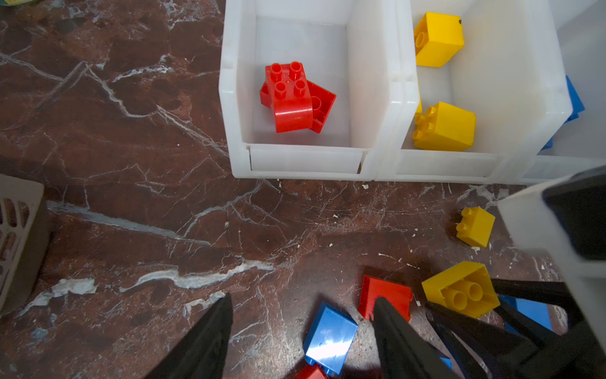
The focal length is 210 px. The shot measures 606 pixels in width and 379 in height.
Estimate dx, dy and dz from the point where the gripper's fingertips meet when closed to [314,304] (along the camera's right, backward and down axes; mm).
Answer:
(12, -98, 47)

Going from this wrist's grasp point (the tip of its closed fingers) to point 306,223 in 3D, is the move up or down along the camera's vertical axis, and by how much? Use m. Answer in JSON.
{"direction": "up", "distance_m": 0.019}

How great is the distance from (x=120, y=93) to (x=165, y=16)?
0.090 m

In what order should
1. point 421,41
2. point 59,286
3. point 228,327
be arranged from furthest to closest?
1. point 421,41
2. point 59,286
3. point 228,327

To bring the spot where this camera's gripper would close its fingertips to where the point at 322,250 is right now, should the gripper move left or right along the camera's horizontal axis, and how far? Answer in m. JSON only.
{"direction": "right", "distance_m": 0.020}

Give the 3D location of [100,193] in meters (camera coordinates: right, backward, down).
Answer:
(-0.178, -0.187, 0.005)

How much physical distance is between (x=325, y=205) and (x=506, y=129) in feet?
0.548

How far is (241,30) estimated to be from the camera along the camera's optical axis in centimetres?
14.6

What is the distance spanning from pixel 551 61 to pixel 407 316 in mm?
220

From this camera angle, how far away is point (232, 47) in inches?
5.41

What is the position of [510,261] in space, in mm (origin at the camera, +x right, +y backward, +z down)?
(215, -220, 71)

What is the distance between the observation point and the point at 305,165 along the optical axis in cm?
17.3

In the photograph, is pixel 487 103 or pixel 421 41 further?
pixel 421 41

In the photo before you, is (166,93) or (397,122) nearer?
(397,122)

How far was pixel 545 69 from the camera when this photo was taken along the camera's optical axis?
6.38 inches

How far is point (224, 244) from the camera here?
0.192 meters

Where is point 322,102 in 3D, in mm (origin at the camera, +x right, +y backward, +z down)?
(19, -203, -76)

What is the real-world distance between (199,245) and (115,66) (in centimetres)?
18.3

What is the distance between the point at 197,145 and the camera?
0.667ft

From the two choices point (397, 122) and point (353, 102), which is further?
point (353, 102)

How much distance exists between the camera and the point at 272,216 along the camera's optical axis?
0.201m

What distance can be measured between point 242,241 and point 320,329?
9.6 centimetres

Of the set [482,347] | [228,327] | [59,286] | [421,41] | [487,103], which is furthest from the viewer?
[421,41]

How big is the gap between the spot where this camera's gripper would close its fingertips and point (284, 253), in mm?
104

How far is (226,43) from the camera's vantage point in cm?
13.7

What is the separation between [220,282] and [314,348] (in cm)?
9.4

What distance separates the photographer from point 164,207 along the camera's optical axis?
0.628 feet
